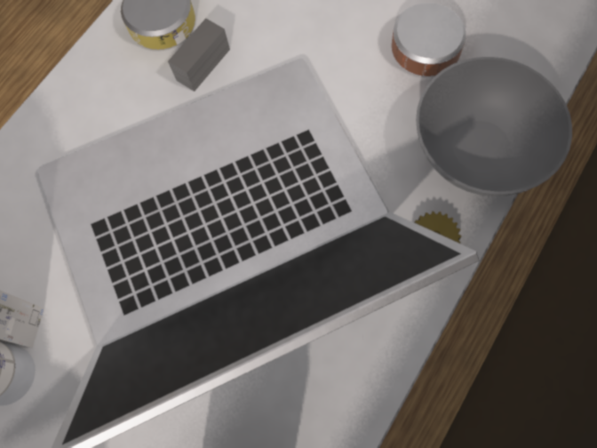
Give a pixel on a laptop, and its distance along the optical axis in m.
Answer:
(224,246), 0.637 m

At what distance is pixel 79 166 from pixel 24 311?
0.567 ft

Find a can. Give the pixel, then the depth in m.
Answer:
(427, 39), 0.682 m

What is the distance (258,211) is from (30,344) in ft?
0.890

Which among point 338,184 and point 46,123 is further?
point 46,123

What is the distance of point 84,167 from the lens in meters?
0.679

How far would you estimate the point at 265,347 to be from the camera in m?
0.433

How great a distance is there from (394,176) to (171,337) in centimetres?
30.0

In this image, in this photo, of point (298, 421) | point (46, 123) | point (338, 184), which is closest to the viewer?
point (298, 421)

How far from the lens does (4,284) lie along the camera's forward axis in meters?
0.652

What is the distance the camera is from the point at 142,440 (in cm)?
59.0

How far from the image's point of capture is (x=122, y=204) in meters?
0.661

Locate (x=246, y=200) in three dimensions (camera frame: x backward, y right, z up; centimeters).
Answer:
(-65.3, -5.7, 2.6)

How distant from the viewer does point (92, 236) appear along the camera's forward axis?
25.61 inches

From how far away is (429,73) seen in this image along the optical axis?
2.278 ft

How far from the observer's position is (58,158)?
0.686 meters

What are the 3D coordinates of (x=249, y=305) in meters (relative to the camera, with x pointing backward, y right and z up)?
(-0.536, -0.044, -0.073)

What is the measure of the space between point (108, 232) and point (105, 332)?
10.8 cm

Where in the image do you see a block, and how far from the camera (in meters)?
(199,54), 0.687 meters

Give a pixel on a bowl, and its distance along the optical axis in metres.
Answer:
(493, 126), 0.675 metres

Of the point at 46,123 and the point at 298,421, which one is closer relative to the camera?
the point at 298,421
